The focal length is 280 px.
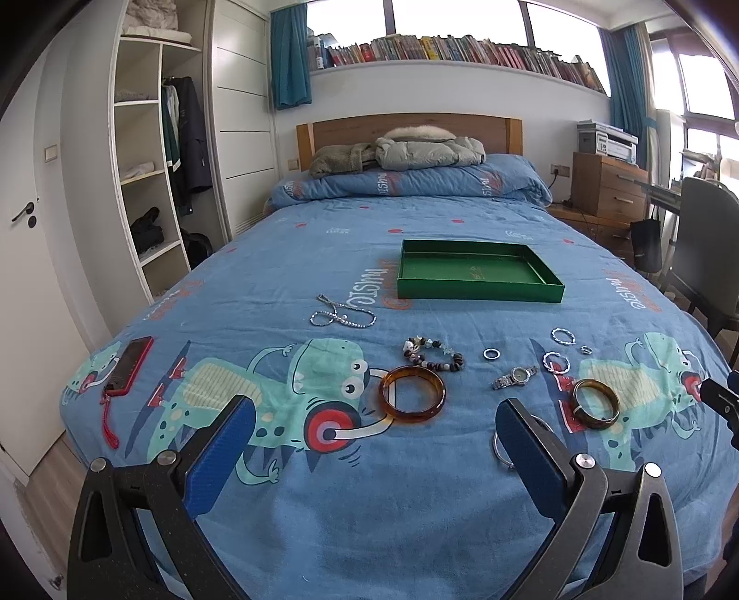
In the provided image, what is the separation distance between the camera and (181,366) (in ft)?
1.221

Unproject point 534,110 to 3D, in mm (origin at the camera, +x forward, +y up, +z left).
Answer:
(1370, 1430, -1106)

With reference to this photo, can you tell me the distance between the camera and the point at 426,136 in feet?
4.417

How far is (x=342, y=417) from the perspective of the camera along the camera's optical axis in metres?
0.291

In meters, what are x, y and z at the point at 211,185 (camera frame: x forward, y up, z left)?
(1.271, 0.716, 0.913)

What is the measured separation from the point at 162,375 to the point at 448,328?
1.492 ft

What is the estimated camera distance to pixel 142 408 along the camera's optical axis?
0.295m

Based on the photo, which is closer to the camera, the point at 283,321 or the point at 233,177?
the point at 283,321

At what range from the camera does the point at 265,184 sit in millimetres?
1742

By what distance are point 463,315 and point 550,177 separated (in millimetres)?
1938

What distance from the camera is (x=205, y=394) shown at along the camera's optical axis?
32.3cm

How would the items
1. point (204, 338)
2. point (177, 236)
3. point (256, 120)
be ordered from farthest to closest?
point (256, 120) → point (177, 236) → point (204, 338)

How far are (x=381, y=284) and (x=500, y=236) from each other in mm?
472

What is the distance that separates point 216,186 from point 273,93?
932mm

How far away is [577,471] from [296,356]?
357 millimetres

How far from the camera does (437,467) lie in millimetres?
230

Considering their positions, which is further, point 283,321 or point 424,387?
point 283,321

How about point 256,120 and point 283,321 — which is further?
point 256,120

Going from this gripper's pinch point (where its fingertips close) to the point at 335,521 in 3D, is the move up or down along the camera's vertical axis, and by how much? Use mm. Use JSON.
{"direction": "down", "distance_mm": 139}

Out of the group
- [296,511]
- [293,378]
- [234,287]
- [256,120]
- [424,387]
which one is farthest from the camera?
[256,120]

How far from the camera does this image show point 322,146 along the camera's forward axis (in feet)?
5.611

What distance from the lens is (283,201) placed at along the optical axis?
1.415m

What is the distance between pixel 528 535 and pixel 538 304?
37.1 centimetres

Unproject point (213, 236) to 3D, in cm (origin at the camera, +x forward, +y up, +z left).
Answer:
(145.6, 46.6, 96.8)

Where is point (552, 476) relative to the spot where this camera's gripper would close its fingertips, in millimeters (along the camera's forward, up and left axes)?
(-70, -12, -51)

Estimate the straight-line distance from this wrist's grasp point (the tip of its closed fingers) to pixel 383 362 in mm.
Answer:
224

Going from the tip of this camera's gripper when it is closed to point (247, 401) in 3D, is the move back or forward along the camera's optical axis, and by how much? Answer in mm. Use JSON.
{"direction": "back", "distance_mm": 29}
